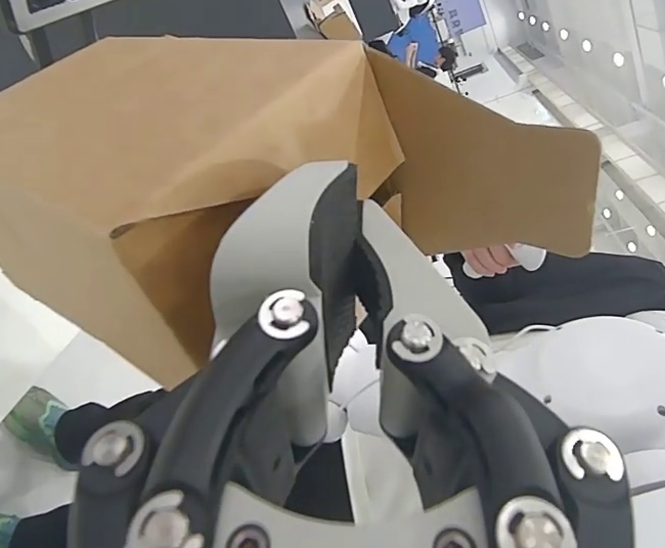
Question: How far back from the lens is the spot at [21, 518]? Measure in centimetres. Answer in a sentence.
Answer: The camera is separated from the spot at [21, 518] by 108 cm.

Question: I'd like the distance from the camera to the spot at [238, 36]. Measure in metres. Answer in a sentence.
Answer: The spot at [238, 36] sits 1.01 m from the camera.

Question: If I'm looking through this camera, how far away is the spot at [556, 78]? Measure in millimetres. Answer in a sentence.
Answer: Measured from the camera, the spot at [556, 78] is 7778 mm away.

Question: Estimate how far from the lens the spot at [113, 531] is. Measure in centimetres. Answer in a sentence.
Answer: The estimated depth of the spot at [113, 531] from the camera is 7 cm.

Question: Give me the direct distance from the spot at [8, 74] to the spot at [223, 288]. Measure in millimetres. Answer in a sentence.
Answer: Measured in 3D, the distance from the spot at [8, 74] to the spot at [223, 288] is 1373 mm.

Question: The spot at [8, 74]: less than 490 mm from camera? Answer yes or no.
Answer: No.

